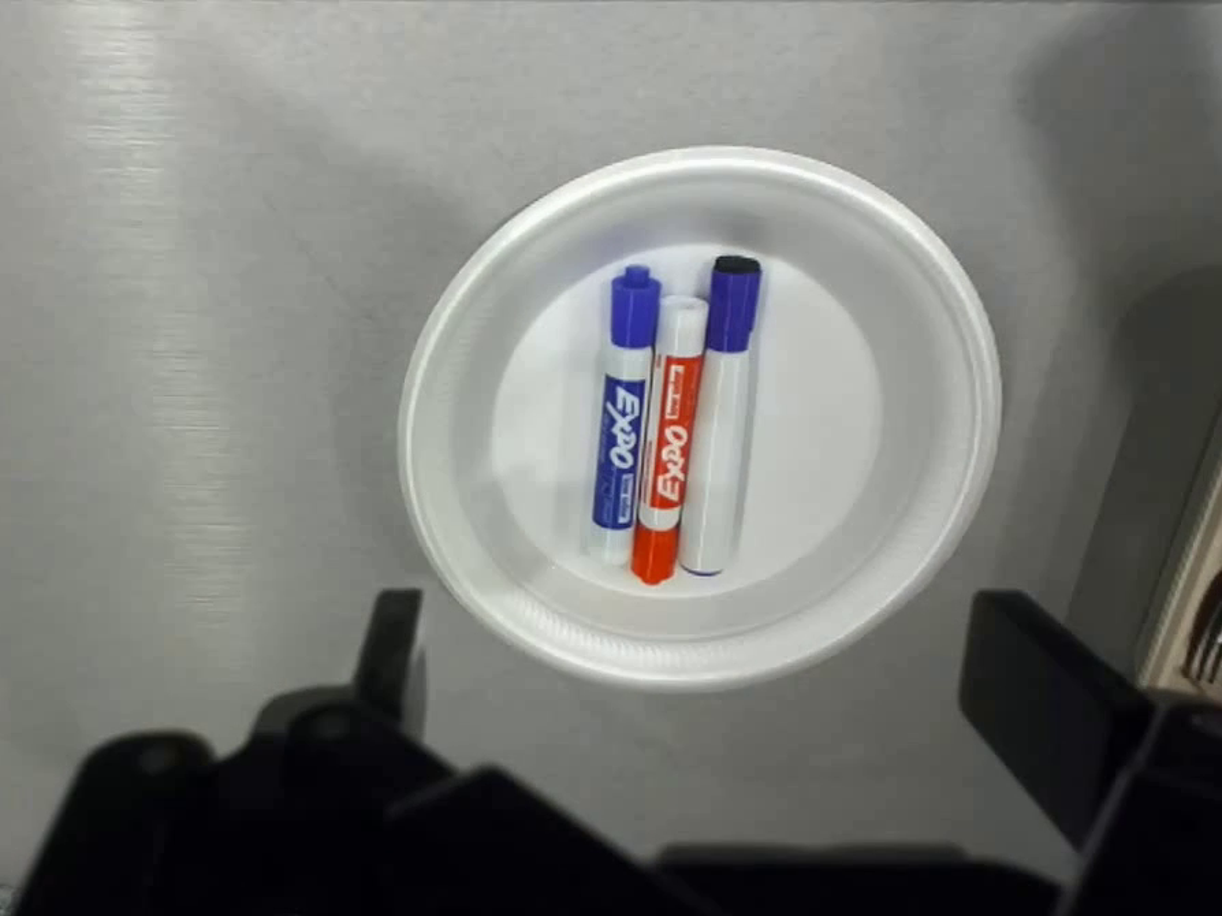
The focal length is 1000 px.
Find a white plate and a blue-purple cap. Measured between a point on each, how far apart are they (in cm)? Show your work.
White plate: pixel (878, 387), depth ≈ 39.0 cm
Blue-purple cap: pixel (634, 285), depth ≈ 36.4 cm
Offset in the image plane ≈ 10.4 cm
Depth offset = 39.0 − 36.4 = 2.6 cm
Straight-line distance = √(offset in the image plane² + depth offset²) = √(10.4² + 2.6²) = 10.7 cm
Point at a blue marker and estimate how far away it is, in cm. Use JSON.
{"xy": [629, 343], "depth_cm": 37.0}
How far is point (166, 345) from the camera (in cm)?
39.2
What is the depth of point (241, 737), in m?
0.488
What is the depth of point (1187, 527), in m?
0.392
